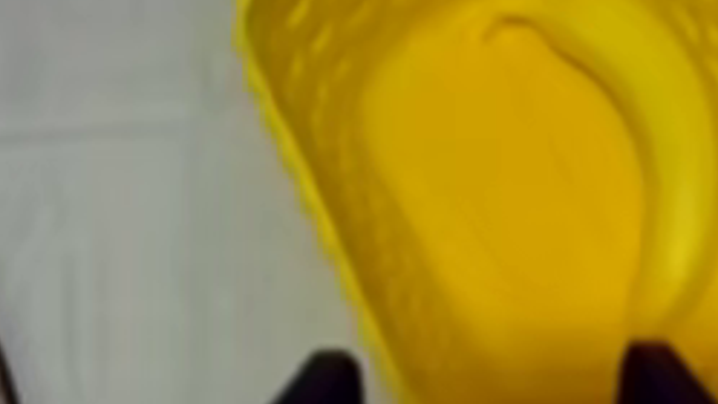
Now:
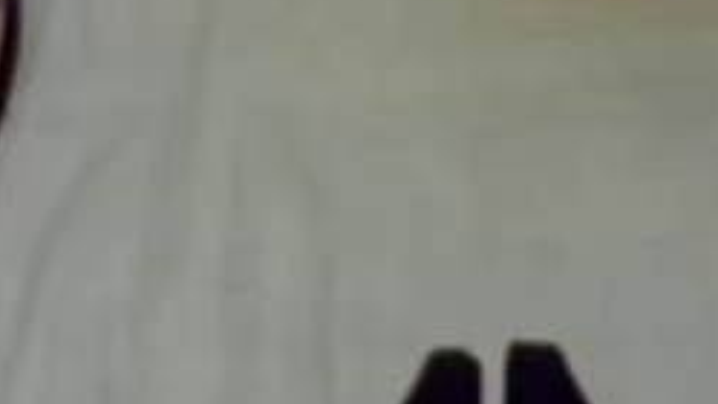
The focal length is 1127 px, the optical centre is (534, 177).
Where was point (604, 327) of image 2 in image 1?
out of view
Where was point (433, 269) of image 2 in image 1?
out of view
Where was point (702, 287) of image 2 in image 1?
out of view
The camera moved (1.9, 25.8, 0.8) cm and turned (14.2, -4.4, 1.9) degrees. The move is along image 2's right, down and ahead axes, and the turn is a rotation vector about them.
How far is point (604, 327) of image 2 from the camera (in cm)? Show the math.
In image 1: out of view, so can't triangulate
Depth by eye: about 27.9 cm
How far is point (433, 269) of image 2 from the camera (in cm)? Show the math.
In image 1: out of view, so can't triangulate
Depth by eye: about 29.4 cm
